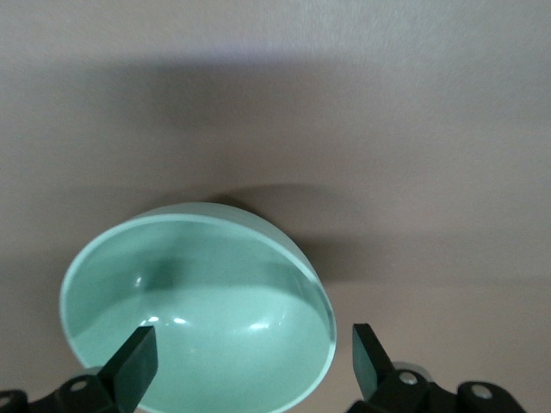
Q1. What is the depth value of the green bowl at (198, 311)?
A1. The green bowl at (198, 311) sits about 215 mm away.

Q2. Tell me how far into the scene point (222, 306) sits, measured from the camera.
A2. Roughly 214 mm from the viewpoint.

Q3. Work out how far point (373, 40) is from the camera's viewpoint.
A3. About 154 mm.

Q4. I want to know how far point (515, 280) is from the camera.
A4. 205 mm.

